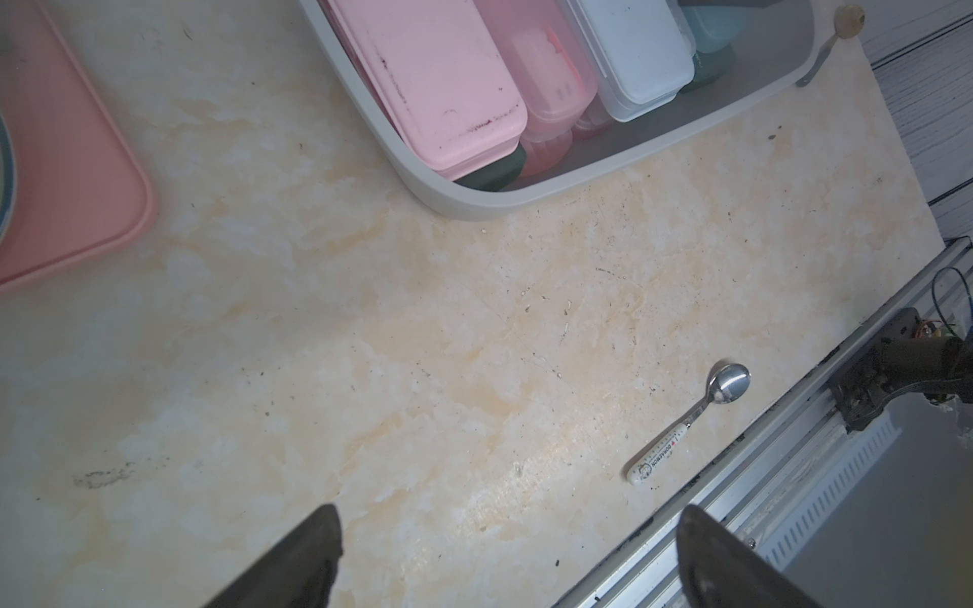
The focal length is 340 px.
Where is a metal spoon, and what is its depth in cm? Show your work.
Position in the image: (694, 420)
Opposite edges: (628, 471), (746, 368)
Size in the image = sqrt((746 - 628)**2 + (471 - 368)**2) = 157 px
True size ~ 16.8 cm
Depth = focal length * true size / size in the image = 340 * 16.8 / 157 = 36.4 cm
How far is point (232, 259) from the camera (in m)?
0.251
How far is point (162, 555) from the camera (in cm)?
22.3
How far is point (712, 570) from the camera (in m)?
0.075
